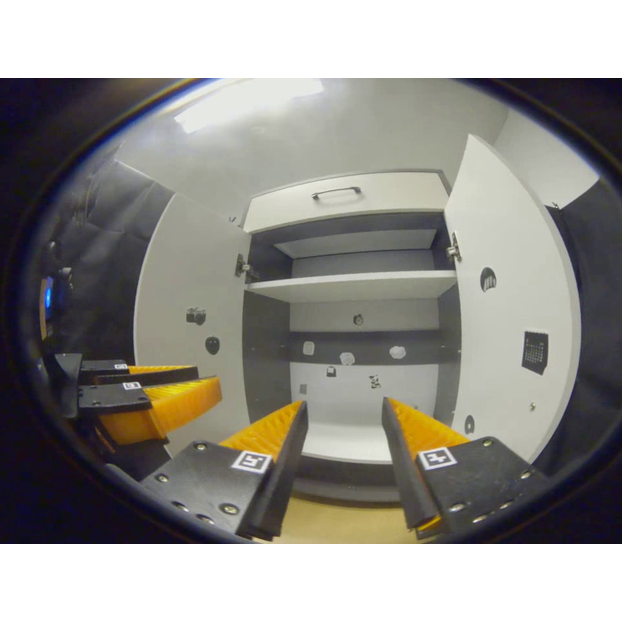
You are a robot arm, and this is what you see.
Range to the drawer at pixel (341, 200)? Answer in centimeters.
43.8
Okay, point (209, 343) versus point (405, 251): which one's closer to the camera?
point (209, 343)
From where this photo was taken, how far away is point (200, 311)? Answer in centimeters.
40.1
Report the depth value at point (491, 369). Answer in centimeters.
20.4
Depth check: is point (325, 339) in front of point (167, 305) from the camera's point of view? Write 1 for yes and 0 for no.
0
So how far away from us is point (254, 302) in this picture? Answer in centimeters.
56.0
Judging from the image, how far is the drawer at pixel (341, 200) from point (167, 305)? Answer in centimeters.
45.9
